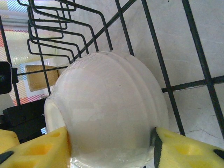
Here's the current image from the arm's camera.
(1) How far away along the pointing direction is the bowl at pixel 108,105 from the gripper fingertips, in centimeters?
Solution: 0.5 cm
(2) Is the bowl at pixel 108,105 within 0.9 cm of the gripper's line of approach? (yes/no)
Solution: No
